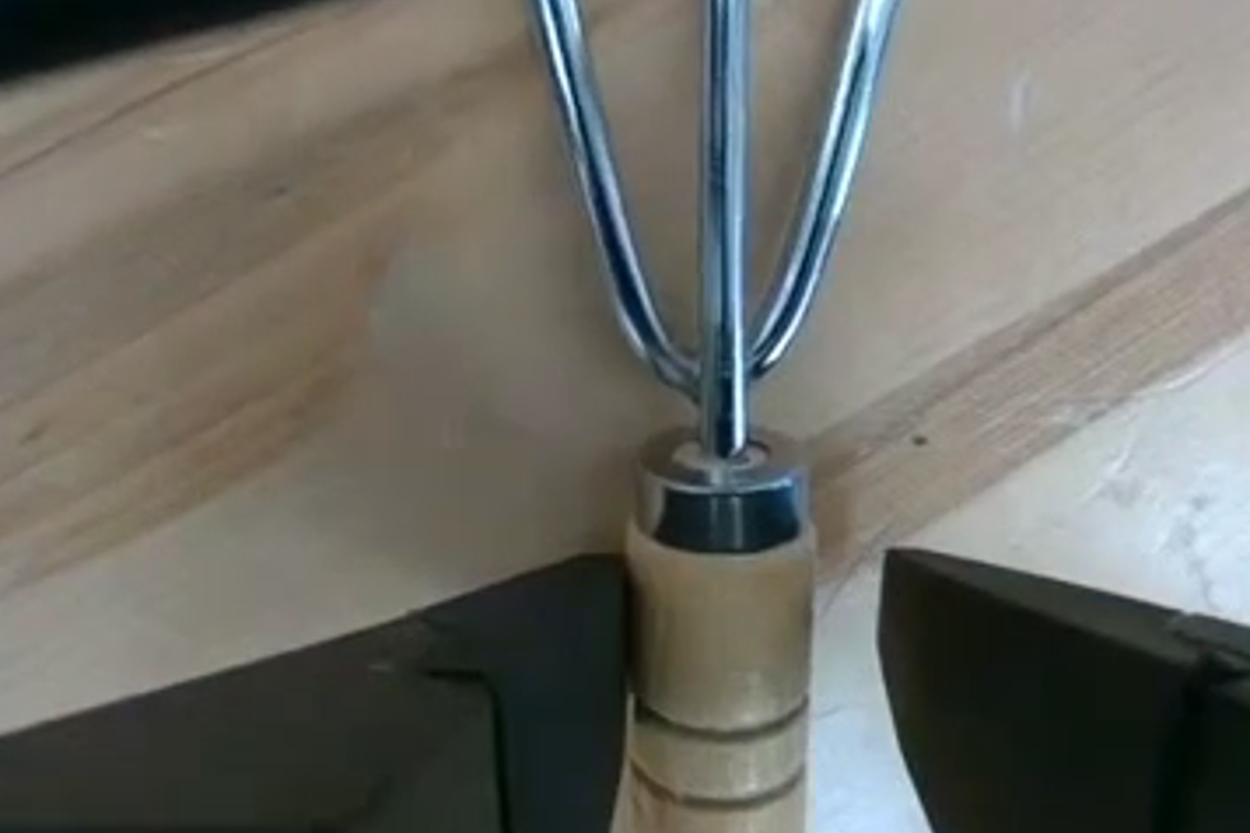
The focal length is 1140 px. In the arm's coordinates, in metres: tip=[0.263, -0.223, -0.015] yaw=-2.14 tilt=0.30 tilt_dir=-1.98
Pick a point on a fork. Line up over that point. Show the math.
Fork: at (719, 715)
Spot straight below the gripper: (760, 607)
Offset right in the image ≈ -0.006 m
Offset up in the image ≈ -0.007 m
Image right, in the arm's axes = (cos(yaw), sin(yaw)) = (cos(-2.14), sin(-2.14)) = (-0.539, -0.842)
Image up, in the arm's axes = (-sin(yaw), cos(yaw)) = (0.842, -0.539)
Move = offset right * image right + offset up * image up = -0.006 * (-0.539, -0.842) + (-0.007) * (0.842, -0.539) = (-0.003, 0.009) m
Target = tip + move = (0.263, -0.223) + (-0.003, 0.009) = (0.260, -0.214) m
Distance to move = sqrt((-0.003)^2 + 0.009^2) = 0.009 m
Lined up before the move (within 0.02 m)? 0.009 < 0.02, so yes
